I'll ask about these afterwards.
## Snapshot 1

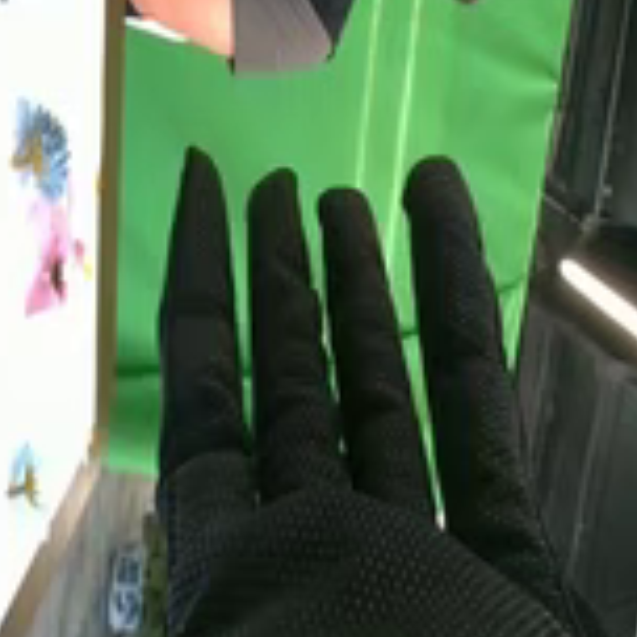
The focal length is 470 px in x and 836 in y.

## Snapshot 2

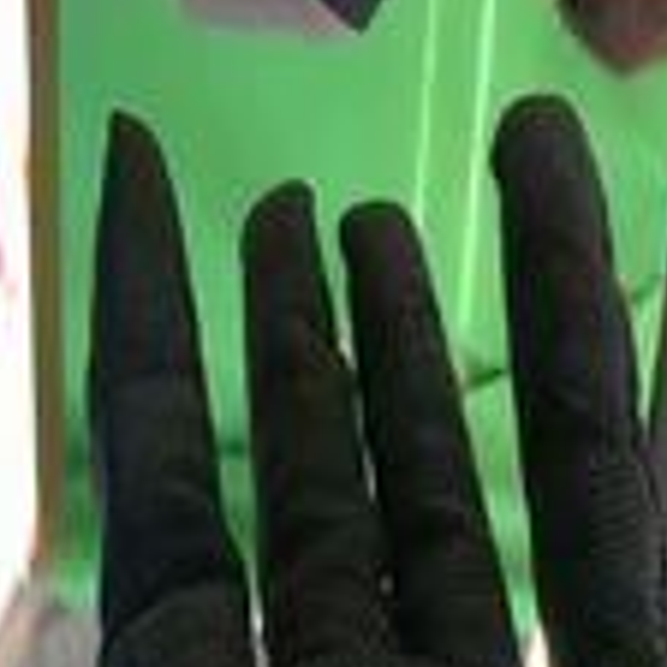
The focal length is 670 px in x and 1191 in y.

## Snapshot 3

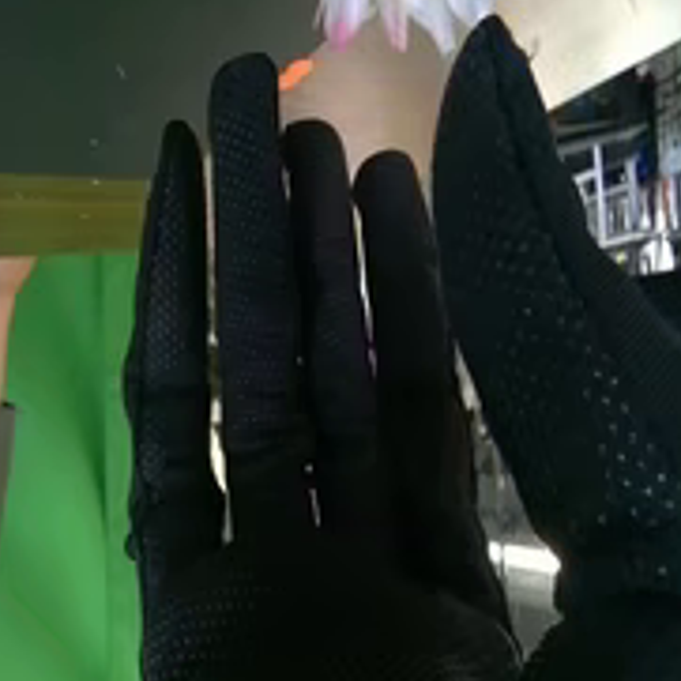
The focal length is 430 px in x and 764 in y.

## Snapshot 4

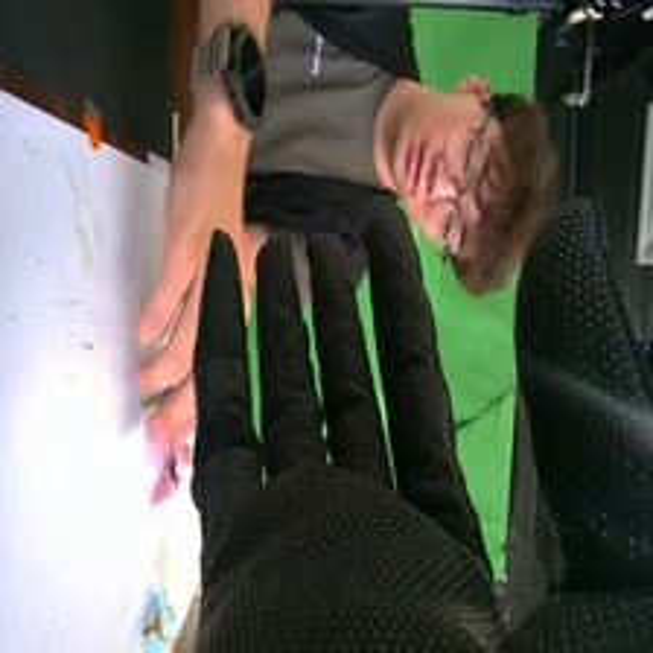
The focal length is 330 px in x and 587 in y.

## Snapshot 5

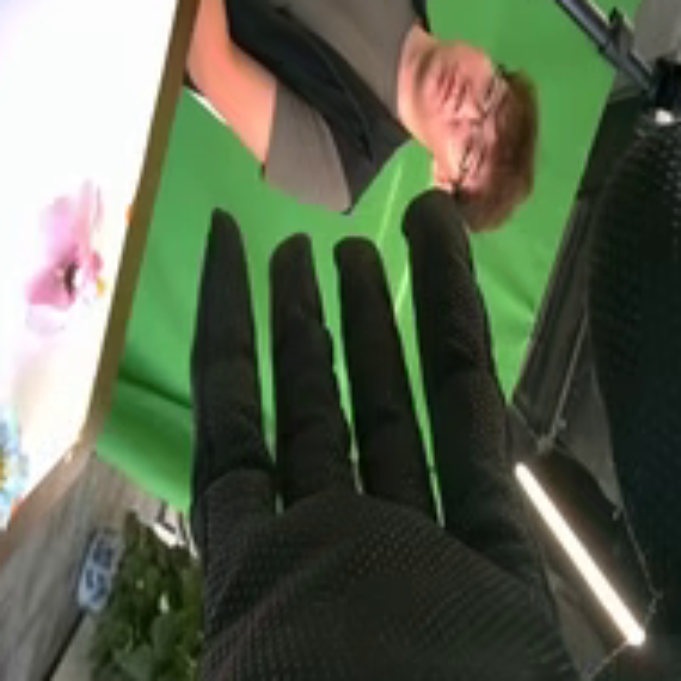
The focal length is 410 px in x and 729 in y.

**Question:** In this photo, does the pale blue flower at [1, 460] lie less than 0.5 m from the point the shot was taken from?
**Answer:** yes

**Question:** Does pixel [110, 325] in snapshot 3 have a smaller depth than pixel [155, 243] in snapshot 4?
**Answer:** no

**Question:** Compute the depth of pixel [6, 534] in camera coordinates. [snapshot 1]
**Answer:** approximately 0.31 m

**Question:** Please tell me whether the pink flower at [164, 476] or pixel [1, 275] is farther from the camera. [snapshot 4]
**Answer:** the pink flower at [164, 476]

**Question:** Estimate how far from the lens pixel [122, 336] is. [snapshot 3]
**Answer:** approximately 1.14 m

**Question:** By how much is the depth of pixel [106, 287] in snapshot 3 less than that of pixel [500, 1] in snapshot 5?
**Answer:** 0.22 m

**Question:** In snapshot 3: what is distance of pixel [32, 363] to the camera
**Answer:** approximately 0.98 m

